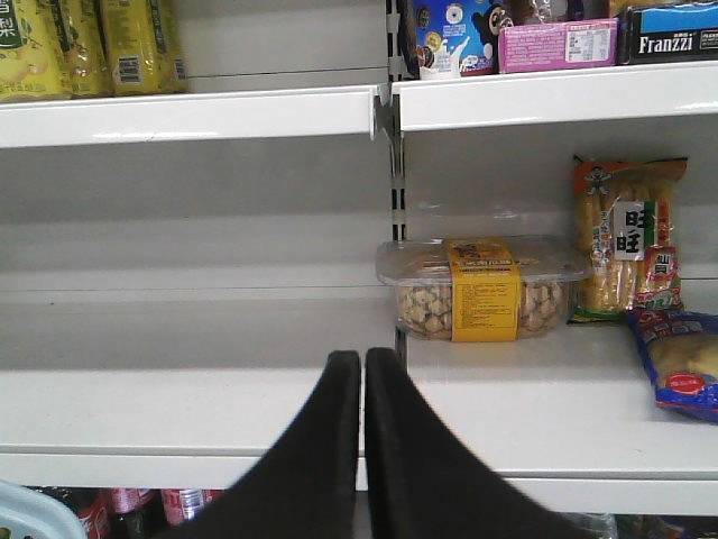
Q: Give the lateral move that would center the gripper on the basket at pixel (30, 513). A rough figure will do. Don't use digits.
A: twenty-one centimetres left
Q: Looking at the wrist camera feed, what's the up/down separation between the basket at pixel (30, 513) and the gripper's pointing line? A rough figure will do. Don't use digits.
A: twenty-one centimetres down
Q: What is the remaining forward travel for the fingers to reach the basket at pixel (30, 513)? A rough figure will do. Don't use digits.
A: seventeen centimetres
